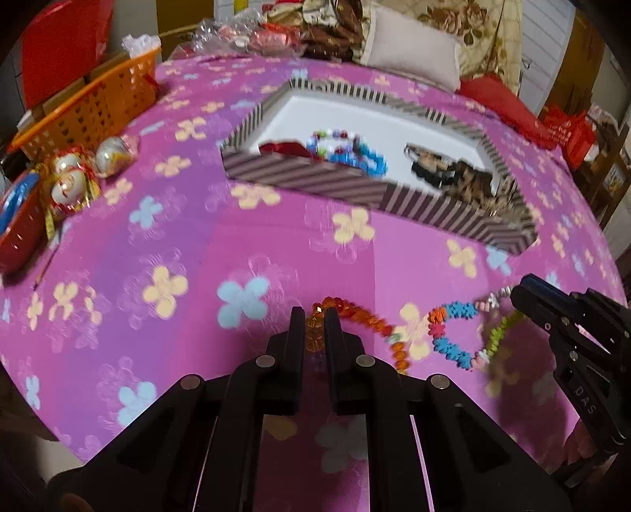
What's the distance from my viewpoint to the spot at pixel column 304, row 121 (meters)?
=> 0.282 meters
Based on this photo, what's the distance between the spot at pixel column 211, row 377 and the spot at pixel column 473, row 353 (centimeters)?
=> 18.6 centimeters
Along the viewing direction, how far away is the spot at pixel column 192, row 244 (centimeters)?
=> 17.6 centimeters
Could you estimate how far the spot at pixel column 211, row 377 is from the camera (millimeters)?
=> 127 millimeters
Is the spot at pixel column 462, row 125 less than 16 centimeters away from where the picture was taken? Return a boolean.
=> false
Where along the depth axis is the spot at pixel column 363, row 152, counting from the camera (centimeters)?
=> 23.5 centimeters
